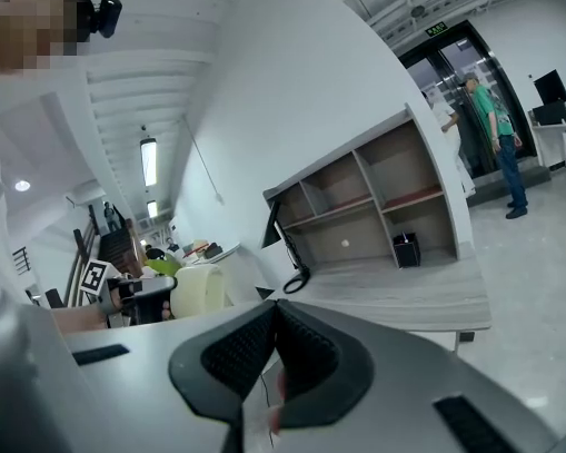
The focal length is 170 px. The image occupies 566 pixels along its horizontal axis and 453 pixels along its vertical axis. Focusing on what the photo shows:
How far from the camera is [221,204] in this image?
192.3 cm

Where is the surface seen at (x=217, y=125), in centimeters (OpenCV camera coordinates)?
(-64.3, -99.1, 142.3)

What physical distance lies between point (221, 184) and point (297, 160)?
1.10 m

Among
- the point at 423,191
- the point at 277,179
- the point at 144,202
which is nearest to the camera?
the point at 423,191

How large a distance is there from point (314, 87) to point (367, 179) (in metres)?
0.57

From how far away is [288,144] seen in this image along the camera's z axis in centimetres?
97.0

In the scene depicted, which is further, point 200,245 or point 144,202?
point 144,202

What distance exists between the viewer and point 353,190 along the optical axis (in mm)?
811

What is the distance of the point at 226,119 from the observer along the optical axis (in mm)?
1302

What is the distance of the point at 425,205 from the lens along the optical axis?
0.60 m

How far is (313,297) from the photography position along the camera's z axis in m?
0.79

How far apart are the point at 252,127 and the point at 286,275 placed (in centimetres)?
130.9

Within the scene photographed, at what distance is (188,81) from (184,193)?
6.532 ft

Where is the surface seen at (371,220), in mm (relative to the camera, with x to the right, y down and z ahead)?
(455, -26, 803)

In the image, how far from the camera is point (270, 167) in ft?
3.77

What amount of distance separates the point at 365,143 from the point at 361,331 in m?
0.68

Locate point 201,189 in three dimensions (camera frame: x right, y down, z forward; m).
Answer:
(-1.158, -0.518, 2.215)

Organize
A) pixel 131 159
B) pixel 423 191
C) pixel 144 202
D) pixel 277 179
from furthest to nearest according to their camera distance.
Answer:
pixel 144 202 → pixel 131 159 → pixel 277 179 → pixel 423 191

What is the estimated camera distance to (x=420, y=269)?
568 millimetres

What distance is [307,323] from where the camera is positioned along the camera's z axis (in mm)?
83

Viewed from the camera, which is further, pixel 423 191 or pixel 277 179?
pixel 277 179

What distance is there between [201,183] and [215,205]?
1.343 ft

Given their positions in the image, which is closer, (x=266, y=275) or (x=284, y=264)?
(x=284, y=264)
